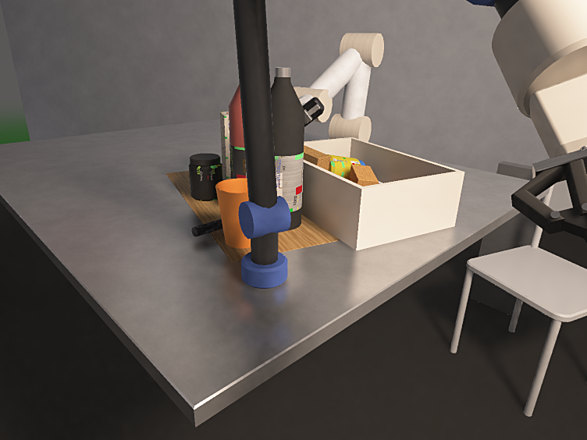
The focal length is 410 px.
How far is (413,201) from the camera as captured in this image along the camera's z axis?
2.612 feet

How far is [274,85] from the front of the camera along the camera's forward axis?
0.762 metres

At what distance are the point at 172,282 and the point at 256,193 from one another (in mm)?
200

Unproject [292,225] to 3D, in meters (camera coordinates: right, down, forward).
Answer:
(-0.003, 0.012, 0.845)

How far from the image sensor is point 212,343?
520 millimetres

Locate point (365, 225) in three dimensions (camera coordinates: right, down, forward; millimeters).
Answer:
(131, 9, 756)

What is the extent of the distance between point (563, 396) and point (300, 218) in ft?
4.978

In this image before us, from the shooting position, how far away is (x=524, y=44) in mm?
264

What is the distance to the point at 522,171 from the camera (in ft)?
6.388

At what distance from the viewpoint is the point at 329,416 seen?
5.082ft

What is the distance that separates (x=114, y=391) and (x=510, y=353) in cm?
171.9

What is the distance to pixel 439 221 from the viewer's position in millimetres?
856

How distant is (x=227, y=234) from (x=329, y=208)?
0.686 ft

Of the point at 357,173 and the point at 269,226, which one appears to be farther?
the point at 357,173

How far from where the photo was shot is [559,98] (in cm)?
25.2

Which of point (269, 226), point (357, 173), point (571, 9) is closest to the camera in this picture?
point (571, 9)

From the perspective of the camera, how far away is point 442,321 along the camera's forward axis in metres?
2.110

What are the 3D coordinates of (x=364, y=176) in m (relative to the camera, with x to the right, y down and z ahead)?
(0.158, -0.096, 0.917)

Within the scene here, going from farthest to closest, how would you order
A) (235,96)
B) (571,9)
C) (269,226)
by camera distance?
(235,96)
(269,226)
(571,9)

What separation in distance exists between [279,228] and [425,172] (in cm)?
44.7

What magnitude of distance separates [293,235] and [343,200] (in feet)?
0.404

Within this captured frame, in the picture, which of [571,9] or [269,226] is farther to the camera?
[269,226]
